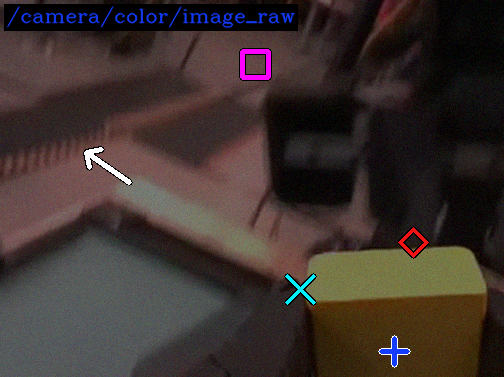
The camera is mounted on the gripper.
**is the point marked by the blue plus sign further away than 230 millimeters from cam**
nope

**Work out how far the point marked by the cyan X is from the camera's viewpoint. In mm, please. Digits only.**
103

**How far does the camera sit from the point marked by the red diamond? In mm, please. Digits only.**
200

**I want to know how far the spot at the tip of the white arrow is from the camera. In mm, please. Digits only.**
2961

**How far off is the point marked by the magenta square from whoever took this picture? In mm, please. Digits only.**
5342

